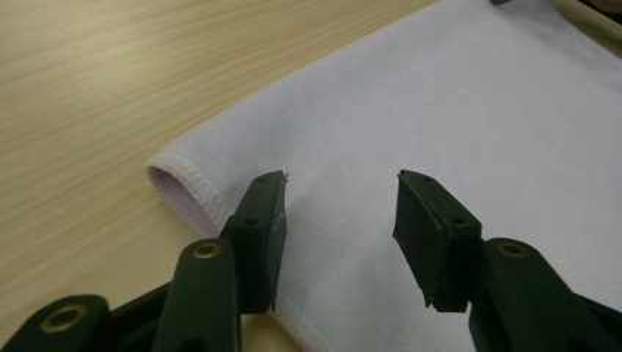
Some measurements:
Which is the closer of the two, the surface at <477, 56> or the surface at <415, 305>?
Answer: surface at <415, 305>
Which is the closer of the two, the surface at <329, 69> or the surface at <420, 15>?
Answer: surface at <329, 69>
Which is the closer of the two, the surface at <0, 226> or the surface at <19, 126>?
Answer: surface at <0, 226>
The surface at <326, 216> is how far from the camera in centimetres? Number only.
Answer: 12.8
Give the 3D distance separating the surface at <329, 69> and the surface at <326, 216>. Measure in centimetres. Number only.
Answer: 10.3
